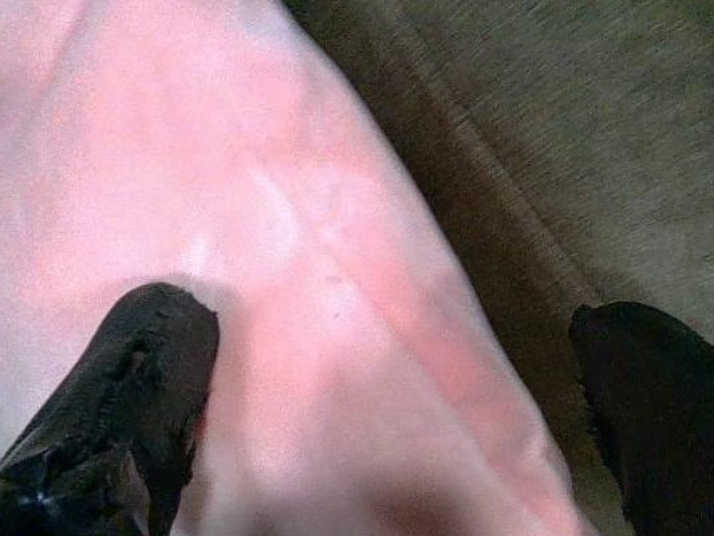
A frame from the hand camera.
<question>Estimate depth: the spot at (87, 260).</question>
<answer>around 10.7 cm</answer>
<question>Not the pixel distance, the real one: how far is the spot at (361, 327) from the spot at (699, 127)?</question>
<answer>around 8.0 cm</answer>
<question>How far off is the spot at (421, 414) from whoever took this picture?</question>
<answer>around 9.9 cm</answer>
